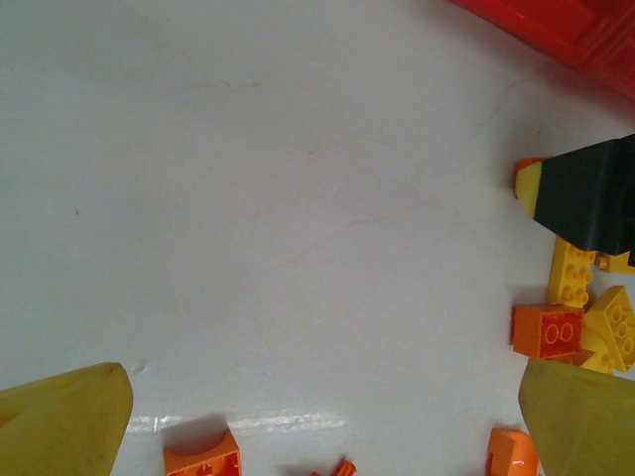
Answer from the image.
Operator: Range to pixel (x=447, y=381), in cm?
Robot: 25.1cm
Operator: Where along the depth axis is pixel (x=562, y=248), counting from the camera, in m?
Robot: 0.287m
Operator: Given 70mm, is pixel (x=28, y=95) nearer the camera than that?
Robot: No
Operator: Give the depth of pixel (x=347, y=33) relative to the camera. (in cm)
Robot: 21.0cm
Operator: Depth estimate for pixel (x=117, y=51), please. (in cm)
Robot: 16.3cm
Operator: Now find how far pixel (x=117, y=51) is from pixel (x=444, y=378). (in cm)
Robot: 25.3cm
